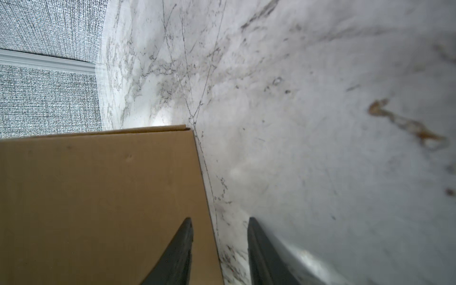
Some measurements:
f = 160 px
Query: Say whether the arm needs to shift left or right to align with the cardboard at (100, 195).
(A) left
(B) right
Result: A
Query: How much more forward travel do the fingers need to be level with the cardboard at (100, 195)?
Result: 0.5 centimetres
